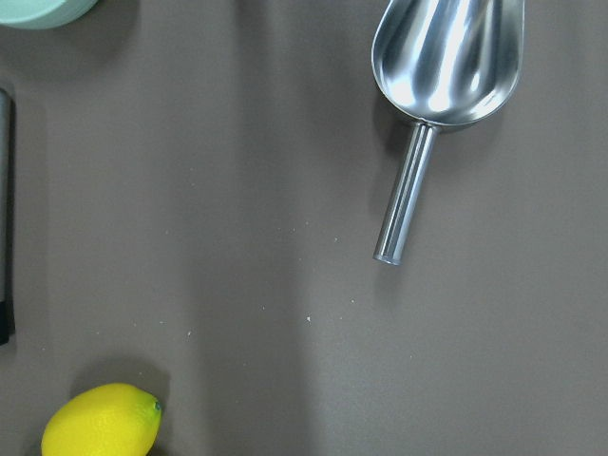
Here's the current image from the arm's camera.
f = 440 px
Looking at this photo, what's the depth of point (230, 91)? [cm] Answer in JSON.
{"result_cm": 34.4}
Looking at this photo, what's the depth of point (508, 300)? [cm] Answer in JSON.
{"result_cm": 33.1}
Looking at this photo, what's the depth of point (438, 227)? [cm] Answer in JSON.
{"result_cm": 33.3}
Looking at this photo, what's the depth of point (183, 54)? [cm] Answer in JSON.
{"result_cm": 34.6}
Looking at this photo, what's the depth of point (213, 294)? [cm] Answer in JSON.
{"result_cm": 35.2}
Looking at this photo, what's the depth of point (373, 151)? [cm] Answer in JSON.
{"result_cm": 33.6}
